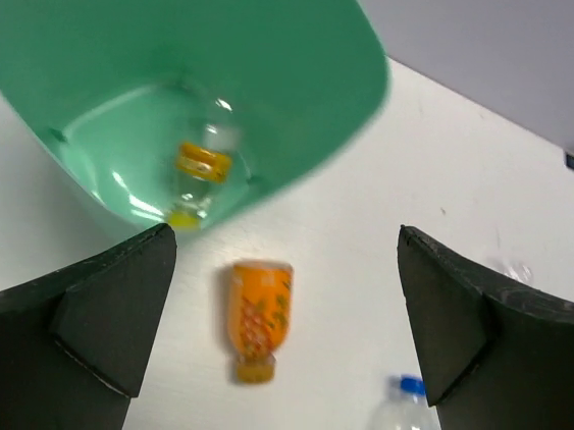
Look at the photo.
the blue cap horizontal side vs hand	right
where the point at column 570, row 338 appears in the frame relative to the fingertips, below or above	below
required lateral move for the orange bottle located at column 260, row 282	left
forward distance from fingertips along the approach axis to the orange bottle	9.1cm
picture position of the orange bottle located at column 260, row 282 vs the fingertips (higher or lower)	lower
